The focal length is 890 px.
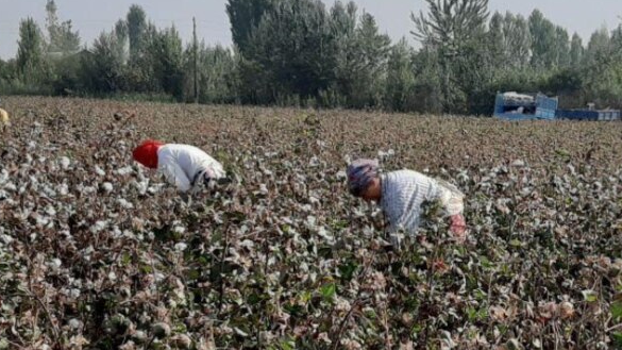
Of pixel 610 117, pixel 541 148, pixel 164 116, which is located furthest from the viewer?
pixel 610 117

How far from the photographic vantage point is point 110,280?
4.15 metres

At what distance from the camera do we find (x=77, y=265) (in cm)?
464

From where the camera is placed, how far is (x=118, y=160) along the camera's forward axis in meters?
8.35

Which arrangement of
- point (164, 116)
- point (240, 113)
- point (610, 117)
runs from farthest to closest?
point (610, 117), point (240, 113), point (164, 116)

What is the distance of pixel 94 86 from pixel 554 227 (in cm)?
4588

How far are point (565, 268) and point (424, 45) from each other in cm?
5268

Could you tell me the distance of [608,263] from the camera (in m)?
3.48

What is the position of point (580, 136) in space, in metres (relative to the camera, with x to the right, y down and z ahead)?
(5.98, -0.85, 19.60)

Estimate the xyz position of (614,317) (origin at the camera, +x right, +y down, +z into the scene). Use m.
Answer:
(1.11, 0.52, 3.18)

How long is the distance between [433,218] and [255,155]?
4.88m

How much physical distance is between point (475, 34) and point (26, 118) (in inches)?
1638

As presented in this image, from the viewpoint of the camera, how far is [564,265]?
5289 millimetres

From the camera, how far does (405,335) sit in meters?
3.80

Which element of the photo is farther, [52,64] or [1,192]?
[52,64]

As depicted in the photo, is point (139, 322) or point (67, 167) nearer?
point (139, 322)

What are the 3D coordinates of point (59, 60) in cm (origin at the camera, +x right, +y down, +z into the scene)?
(-1582, -719, 5782)

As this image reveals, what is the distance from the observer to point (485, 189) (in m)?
6.67

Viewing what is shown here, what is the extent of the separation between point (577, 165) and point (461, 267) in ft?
19.8

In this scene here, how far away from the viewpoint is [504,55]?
49346mm

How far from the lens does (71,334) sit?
3.33m

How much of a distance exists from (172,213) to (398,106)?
3720cm

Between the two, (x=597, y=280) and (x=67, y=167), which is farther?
(x=67, y=167)
